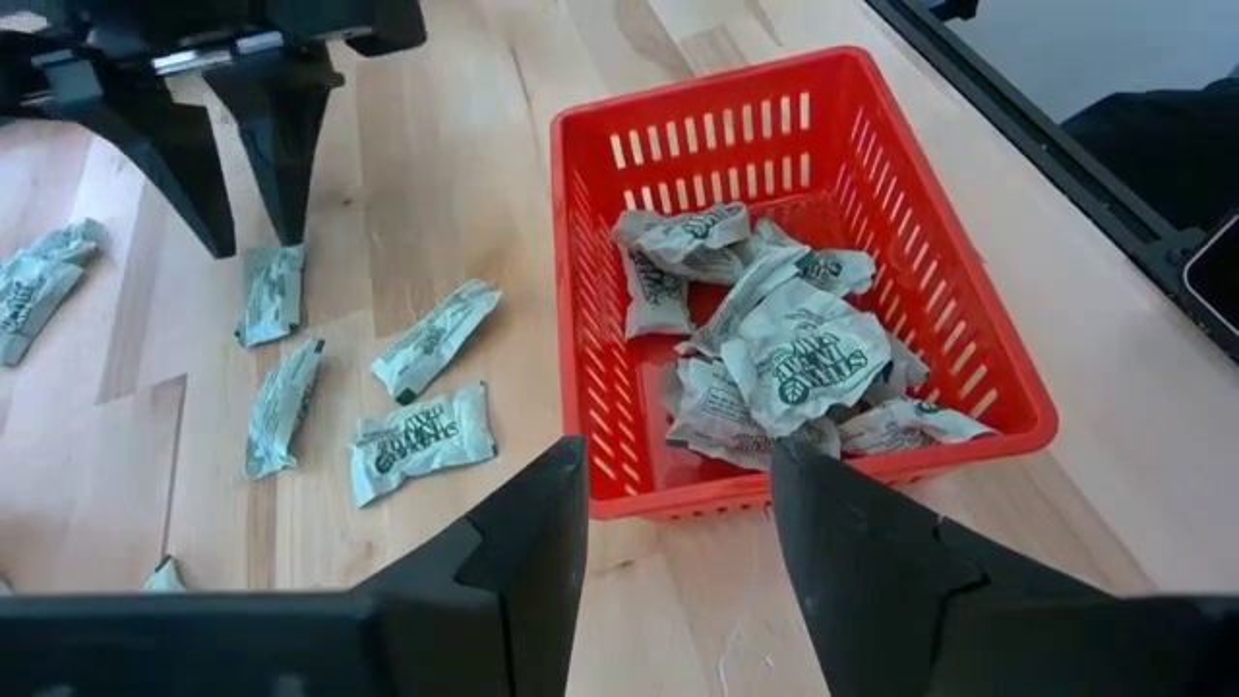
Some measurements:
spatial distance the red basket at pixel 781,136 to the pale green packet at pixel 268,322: 9.0 in
